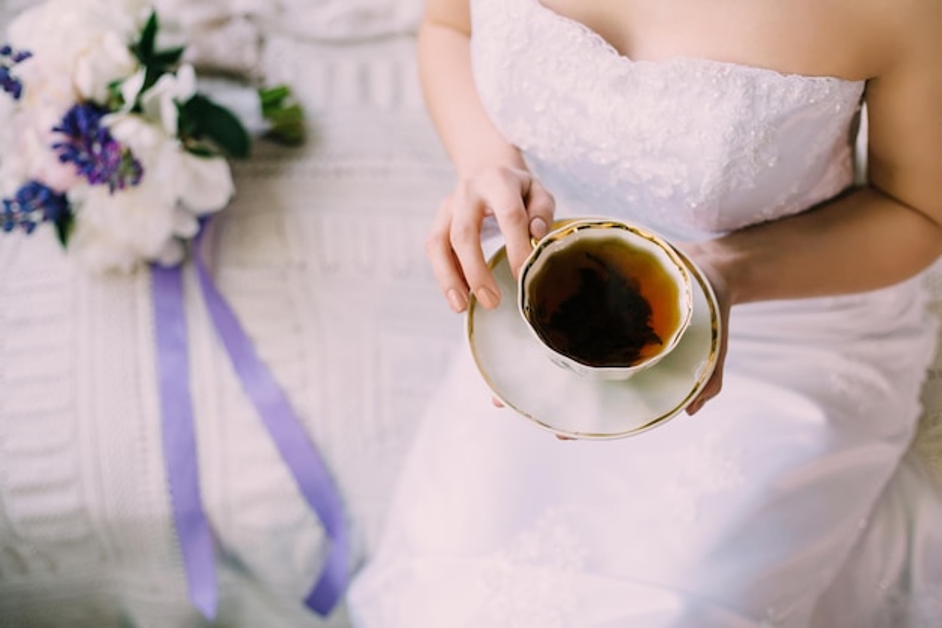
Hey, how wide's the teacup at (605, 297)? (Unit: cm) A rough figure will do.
10
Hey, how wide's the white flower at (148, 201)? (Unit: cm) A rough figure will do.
13
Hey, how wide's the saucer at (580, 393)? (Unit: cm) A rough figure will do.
13
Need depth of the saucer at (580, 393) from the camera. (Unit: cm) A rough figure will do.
74
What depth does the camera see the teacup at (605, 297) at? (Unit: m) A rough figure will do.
0.73
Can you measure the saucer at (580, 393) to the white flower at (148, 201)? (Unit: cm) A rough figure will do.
48
